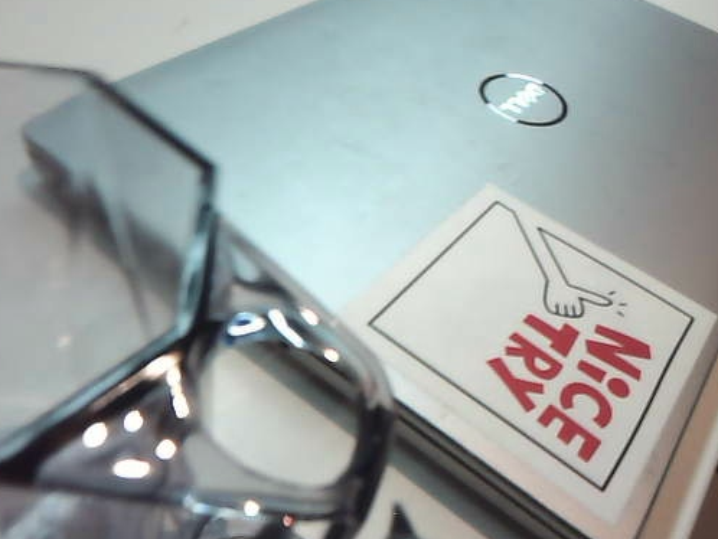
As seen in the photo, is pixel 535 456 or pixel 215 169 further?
pixel 215 169

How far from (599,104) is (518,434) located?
0.182 metres

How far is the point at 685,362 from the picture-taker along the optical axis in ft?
0.629

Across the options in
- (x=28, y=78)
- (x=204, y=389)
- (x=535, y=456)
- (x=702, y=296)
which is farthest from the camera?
(x=28, y=78)

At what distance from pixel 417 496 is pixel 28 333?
0.360 ft

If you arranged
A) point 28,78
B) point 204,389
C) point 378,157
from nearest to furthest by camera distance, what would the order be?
point 204,389 < point 378,157 < point 28,78

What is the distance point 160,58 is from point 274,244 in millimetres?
150

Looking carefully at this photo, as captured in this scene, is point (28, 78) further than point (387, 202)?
Yes

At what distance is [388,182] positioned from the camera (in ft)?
0.761

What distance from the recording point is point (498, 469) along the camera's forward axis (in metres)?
0.161

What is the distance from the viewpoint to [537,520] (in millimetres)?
159

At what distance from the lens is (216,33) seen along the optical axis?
0.329m

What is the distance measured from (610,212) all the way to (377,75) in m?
0.114

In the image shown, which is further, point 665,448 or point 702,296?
point 702,296

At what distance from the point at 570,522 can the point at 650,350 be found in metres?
0.065

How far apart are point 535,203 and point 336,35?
0.420 feet

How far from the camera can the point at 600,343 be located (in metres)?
0.193

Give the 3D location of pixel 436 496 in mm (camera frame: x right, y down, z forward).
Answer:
(21, 61, 176)

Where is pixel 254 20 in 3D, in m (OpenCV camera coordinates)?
(-0.054, -0.128, 0.344)

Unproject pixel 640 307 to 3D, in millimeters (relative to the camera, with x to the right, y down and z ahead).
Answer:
(90, 12, 205)

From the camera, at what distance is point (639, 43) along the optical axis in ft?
1.111

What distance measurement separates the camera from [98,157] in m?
0.217

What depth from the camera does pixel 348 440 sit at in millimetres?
184
